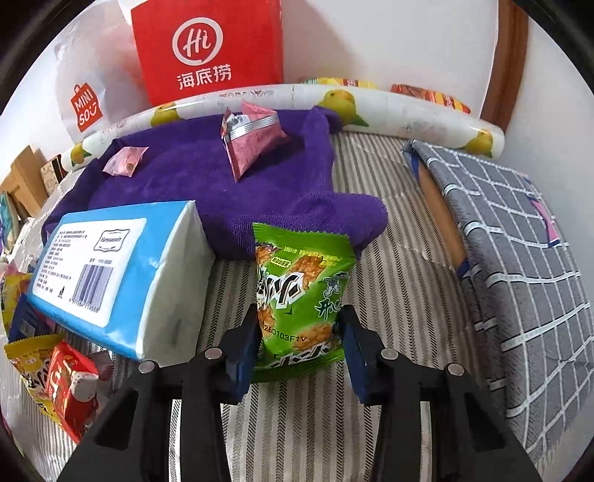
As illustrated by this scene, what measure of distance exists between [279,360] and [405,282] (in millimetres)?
104

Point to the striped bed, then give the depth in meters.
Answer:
(390, 267), 0.157 meters

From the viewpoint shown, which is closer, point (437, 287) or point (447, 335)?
point (447, 335)

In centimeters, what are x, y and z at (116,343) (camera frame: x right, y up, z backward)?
(-7.8, -3.8, -6.7)

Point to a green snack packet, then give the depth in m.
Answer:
(301, 293), 0.086 m

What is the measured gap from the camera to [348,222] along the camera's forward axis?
129mm

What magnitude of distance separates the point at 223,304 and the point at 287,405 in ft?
0.243

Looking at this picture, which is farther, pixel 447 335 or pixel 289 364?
pixel 447 335

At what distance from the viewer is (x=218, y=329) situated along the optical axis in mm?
129

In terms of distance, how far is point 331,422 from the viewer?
98 mm

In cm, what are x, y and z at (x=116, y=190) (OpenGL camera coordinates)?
(-23.9, 8.1, -21.5)

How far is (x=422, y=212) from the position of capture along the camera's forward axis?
19.3cm

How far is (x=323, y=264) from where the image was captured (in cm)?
8.5

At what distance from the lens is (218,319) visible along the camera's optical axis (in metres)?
0.133

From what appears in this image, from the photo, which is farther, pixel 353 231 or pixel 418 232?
pixel 418 232

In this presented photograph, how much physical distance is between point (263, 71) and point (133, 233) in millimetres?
294

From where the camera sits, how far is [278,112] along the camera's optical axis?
0.251 meters

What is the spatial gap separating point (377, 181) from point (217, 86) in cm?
27.3

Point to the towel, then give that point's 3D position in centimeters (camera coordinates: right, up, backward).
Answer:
(208,185), at (-9.2, 6.6, -20.6)

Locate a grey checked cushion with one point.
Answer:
[520, 252]

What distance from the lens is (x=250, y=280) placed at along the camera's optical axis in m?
0.150
